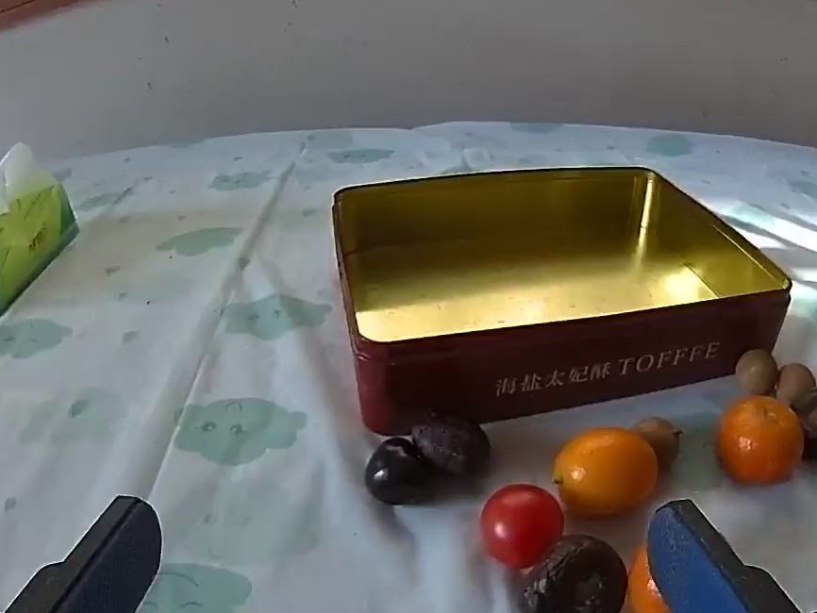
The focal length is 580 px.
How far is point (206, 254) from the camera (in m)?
0.411
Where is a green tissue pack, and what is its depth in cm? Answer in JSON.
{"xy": [13, 223], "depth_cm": 37.9}
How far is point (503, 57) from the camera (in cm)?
69.2
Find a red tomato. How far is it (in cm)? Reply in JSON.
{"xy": [522, 521], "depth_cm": 18.5}
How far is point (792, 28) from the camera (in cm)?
61.0
